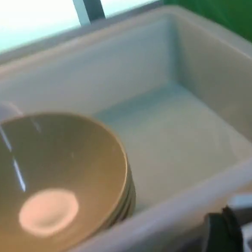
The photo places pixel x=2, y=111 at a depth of 522mm.
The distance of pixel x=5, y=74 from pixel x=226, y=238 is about 452mm.
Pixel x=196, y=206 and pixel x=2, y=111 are 314mm apart.
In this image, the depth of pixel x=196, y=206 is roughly 311mm.
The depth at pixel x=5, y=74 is 503mm.
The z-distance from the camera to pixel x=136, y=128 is 550mm.
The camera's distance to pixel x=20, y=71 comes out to 507mm.
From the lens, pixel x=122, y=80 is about 566mm away.
